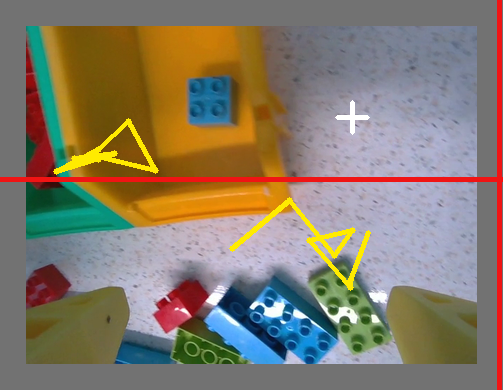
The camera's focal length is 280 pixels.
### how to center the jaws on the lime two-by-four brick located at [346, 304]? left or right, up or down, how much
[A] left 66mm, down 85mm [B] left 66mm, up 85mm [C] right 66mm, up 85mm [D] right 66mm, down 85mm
D

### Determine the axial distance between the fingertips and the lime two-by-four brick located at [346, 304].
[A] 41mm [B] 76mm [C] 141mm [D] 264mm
B

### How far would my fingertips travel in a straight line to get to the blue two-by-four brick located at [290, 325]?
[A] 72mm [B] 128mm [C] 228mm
B

